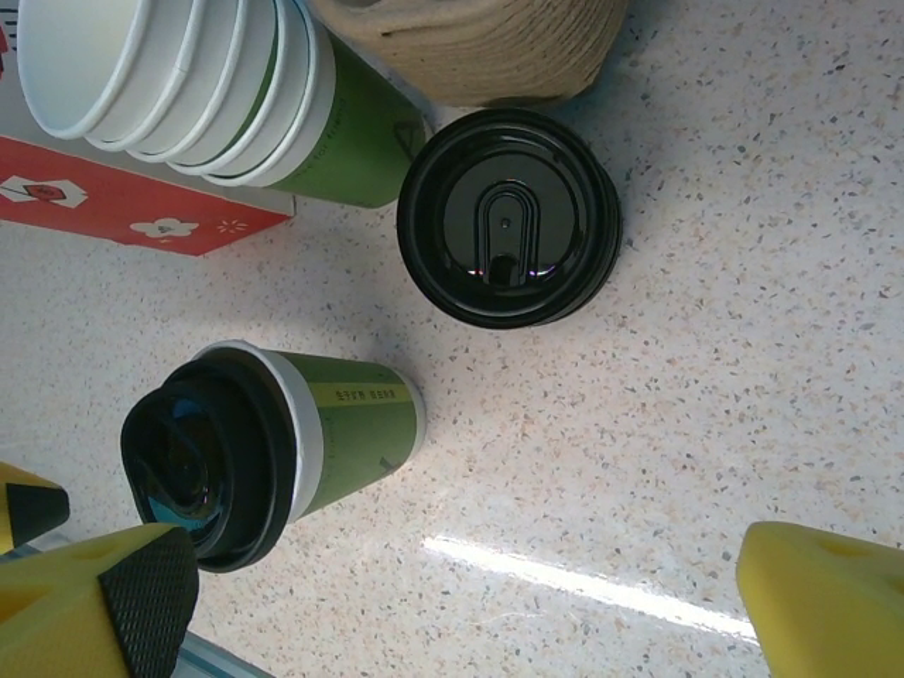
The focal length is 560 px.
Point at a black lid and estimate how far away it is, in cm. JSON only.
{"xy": [510, 215], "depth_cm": 24.1}
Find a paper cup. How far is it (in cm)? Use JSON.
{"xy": [212, 60], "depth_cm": 18.2}
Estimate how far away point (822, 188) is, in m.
0.22
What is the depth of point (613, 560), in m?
0.26
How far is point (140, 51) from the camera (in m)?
0.17
